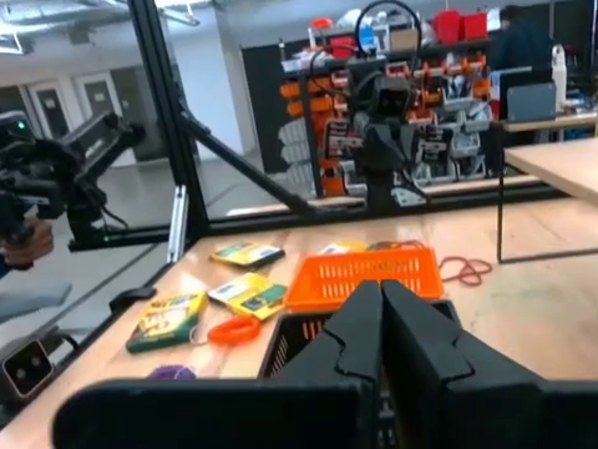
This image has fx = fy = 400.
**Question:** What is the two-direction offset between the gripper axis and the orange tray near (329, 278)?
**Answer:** left by 1.9 cm; down by 16.7 cm

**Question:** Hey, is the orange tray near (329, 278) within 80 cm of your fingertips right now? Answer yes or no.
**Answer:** yes

